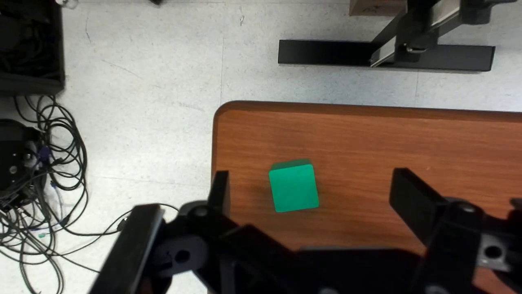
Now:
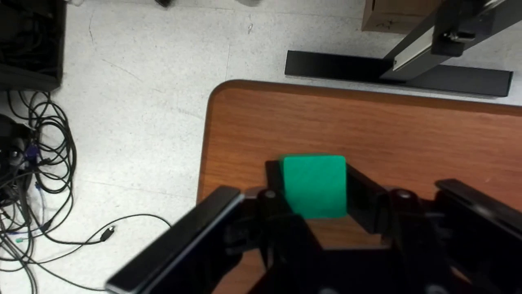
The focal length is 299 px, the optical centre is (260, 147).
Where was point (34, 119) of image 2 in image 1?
[42, 122]
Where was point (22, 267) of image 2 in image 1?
[47, 259]
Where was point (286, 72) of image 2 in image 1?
[279, 61]
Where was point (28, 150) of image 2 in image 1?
[41, 152]
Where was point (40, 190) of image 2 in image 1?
[55, 188]
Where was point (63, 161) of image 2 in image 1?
[75, 160]
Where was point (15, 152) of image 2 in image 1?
[29, 155]
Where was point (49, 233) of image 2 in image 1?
[69, 227]
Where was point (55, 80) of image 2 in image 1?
[59, 83]
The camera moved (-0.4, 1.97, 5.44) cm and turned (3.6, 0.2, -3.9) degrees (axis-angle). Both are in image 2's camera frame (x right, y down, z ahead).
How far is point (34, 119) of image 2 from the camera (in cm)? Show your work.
Same point in image 1: (42, 122)
Lens distortion: small
Without the rotation = (42, 122) rotated by (-3.6, -0.2, 3.9) degrees = (43, 126)
Shift in x = 43 − 34 = 9 px, too small to triangulate
Depth by eye ≈ 109.7 cm
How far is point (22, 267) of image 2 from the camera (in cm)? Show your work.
Same point in image 1: (47, 259)
Lens distortion: small
Without the rotation = (47, 259) rotated by (-3.6, -0.2, 3.9) degrees = (32, 266)
Shift in x = 32 − 22 = 10 px
Pixels from centre = 32 − 260 = -228 px
Depth = (focal length × move right − pixels from centre × move ahead) ÷ shift = (299 × (-0.4) − (-228) × 5.44) ÷ 10 = (-119.6 − (-1240.32)) ÷ 10 = 1120.72 ÷ 10 = 112.1 cm
